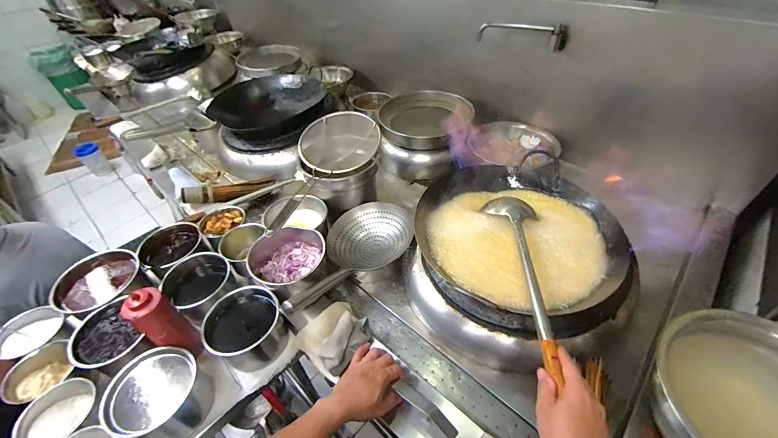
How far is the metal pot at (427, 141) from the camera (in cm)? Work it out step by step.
Edge pixels: (376, 119), (473, 119)
True span ≈ 35.4 cm
Span in the image = 473 - 376 = 97 px
Focal length ≈ 330 px
Depth = focal length × true span / span in the image = 330 × 35.4 / 97 = 120.4 cm
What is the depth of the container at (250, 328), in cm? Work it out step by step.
Edge pixels: (201, 327), (287, 327)
True span ≈ 18.7 cm
Span in the image = 287 - 201 = 86 px
Depth = focal length × true span / span in the image = 330 × 18.7 / 86 = 71.8 cm
